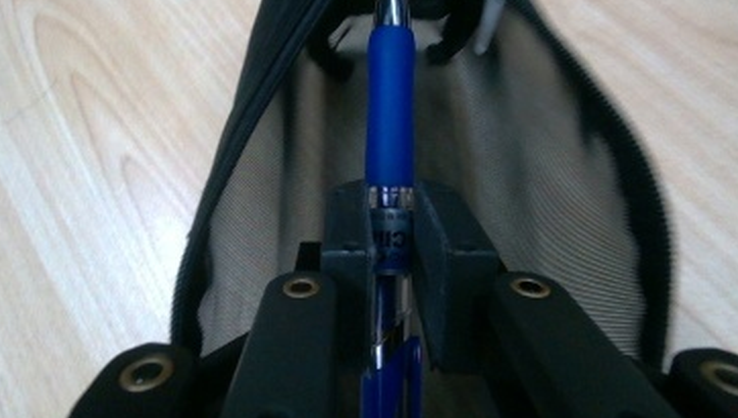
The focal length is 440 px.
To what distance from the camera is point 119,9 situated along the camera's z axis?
0.632 feet

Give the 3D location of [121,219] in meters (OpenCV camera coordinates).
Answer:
(-0.096, 0.004, 0.166)

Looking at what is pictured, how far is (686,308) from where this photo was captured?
0.153 m

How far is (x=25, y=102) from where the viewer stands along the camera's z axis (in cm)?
18.1

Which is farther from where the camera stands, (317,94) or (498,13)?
(317,94)

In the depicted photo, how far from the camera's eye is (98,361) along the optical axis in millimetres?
152

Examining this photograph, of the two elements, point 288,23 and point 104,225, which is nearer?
point 288,23

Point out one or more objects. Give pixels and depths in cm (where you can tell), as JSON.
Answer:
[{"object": "black mesh pouch", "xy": [526, 139]}, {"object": "blue pen", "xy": [390, 109], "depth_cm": 11.6}]

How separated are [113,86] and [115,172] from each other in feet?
0.130

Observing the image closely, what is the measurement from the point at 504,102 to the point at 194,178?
0.125 m

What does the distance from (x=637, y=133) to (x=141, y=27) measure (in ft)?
0.688

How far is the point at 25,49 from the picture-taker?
188 mm

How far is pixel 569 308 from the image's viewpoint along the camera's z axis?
0.068 metres

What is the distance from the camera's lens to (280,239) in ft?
0.523

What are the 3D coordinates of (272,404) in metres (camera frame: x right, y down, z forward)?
(-0.011, 0.022, 0.049)

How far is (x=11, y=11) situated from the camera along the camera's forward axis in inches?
7.64

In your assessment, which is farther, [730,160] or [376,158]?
[730,160]

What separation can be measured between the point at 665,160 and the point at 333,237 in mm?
145
